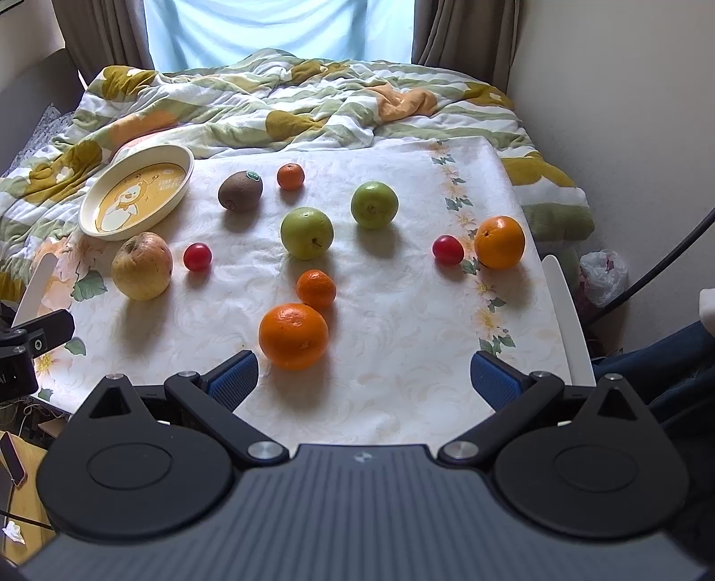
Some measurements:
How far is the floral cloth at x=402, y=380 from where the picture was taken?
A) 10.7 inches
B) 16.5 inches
A

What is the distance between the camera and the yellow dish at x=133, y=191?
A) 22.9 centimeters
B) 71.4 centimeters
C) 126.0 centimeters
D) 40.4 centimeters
D

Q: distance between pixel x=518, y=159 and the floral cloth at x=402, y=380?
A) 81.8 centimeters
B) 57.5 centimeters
B

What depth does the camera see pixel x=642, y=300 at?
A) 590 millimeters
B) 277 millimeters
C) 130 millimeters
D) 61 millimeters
A

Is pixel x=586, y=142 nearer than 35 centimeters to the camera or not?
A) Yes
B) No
B

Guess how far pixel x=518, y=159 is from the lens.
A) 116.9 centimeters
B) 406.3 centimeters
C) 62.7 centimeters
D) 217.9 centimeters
C

